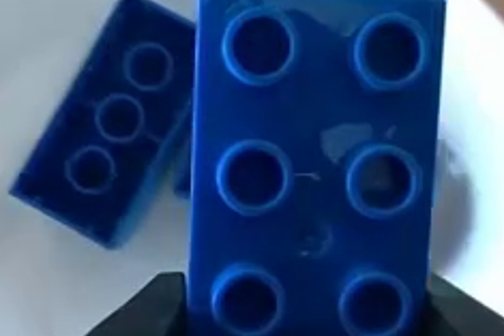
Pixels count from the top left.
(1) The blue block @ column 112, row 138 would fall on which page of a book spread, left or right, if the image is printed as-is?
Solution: left
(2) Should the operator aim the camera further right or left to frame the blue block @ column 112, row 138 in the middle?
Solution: left
